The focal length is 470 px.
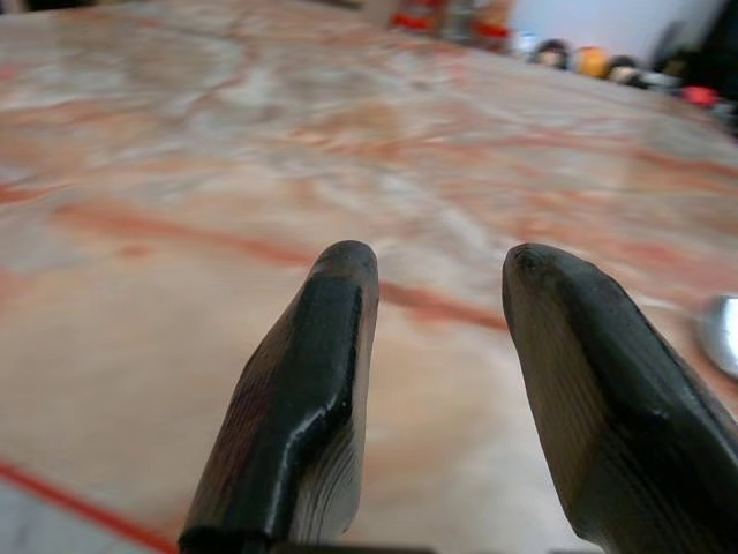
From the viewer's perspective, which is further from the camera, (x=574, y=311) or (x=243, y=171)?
(x=243, y=171)

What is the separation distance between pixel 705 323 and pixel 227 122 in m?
0.40

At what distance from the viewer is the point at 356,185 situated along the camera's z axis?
1.172 ft

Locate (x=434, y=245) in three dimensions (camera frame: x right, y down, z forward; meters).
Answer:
(0.042, -0.017, 0.299)

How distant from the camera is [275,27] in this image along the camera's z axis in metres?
0.93

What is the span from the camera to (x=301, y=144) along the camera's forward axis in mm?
410

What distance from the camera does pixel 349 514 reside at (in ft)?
0.23

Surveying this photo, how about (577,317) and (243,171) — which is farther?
(243,171)

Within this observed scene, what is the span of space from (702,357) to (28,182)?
1.310 ft

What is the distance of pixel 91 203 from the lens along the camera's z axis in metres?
0.28

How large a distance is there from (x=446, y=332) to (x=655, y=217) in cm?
30.5

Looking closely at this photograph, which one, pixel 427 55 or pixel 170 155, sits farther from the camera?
pixel 427 55

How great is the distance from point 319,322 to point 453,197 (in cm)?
32.0

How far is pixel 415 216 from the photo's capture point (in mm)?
330

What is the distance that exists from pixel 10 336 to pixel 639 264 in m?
0.36

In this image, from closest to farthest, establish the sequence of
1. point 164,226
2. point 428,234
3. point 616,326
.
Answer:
point 616,326
point 164,226
point 428,234

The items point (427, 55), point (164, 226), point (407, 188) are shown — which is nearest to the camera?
point (164, 226)

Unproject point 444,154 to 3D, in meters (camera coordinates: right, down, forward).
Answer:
(0.075, -0.116, 0.460)

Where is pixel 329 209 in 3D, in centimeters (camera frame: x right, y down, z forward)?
(-2.7, -4.2, 31.8)

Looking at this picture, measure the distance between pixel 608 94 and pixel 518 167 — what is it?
657 mm

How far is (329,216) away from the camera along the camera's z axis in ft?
1.01

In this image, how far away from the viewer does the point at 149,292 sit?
216mm

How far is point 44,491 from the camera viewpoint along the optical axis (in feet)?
0.46
